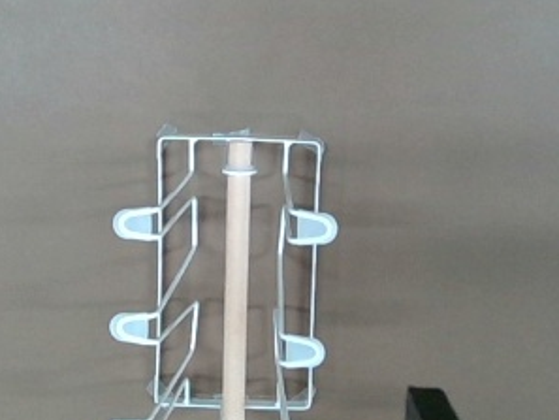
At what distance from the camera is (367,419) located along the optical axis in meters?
0.649

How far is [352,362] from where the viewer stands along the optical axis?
0.639 metres

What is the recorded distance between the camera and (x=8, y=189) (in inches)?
23.47

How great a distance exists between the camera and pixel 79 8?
0.573 m

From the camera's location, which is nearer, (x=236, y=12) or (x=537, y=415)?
(x=236, y=12)

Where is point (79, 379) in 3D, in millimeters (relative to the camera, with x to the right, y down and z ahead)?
(-172, 145, 629)

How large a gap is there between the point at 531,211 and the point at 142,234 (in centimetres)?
34.3

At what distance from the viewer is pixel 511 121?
1.993 feet

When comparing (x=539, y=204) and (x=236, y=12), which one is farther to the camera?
(x=539, y=204)

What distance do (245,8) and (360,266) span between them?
9.21 inches

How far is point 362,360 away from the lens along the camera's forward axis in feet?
2.096

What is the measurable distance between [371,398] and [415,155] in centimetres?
21.2

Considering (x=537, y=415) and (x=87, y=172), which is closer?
(x=87, y=172)

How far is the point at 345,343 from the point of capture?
635mm

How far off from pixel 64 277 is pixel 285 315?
189 millimetres

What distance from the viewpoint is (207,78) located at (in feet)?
1.930

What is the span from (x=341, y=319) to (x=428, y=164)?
0.489 ft

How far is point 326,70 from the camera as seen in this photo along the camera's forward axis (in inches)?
23.31

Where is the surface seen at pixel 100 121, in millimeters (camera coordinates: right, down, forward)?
(-147, -73, 590)

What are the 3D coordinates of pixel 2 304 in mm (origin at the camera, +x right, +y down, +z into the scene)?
(-236, 80, 614)

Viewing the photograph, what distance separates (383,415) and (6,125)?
1.323 ft
